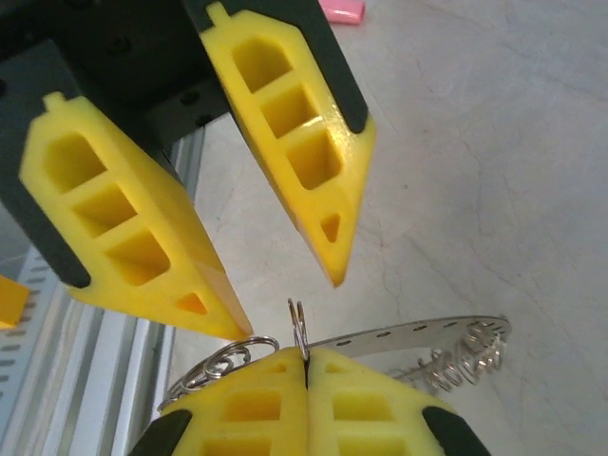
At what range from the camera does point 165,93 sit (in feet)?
0.37

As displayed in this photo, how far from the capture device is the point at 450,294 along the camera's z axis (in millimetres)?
240

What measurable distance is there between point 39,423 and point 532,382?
1.012 ft

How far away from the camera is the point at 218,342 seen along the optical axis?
0.25 meters

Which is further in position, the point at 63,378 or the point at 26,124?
the point at 63,378

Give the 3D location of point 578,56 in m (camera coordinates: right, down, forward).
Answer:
(0.244, -0.151, 0.324)

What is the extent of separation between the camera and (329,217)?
8.4cm

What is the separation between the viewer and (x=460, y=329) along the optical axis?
8.43 inches

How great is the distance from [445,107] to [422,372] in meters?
0.22

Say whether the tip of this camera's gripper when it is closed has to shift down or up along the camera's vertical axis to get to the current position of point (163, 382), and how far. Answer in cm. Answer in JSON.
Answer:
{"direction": "down", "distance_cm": 6.7}

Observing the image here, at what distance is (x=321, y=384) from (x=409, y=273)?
0.636 ft

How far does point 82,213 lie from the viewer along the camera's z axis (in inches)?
3.07

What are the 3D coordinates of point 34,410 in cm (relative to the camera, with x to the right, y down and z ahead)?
(-17.9, 12.3, 25.0)

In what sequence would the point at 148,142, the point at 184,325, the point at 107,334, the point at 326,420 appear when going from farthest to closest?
1. the point at 107,334
2. the point at 148,142
3. the point at 184,325
4. the point at 326,420

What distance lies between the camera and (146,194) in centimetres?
7.8

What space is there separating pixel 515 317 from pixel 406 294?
65 millimetres

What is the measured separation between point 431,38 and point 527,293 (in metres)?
0.27

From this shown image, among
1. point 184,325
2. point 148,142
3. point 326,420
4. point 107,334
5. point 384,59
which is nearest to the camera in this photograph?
point 326,420

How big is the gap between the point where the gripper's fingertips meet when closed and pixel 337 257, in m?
0.03

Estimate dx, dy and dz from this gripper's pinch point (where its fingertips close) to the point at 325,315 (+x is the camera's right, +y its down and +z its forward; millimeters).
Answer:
(16, 23, 155)

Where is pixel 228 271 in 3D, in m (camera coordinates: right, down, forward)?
(-0.053, 0.031, 0.280)

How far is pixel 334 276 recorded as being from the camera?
0.283 ft

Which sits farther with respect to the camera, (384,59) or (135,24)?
(384,59)

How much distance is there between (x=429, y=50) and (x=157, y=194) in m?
0.36

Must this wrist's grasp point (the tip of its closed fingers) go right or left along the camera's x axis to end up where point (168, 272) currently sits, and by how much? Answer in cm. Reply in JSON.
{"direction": "left", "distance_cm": 3.0}

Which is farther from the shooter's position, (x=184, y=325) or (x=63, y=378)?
(x=63, y=378)

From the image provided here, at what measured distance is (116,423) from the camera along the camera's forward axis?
0.24m
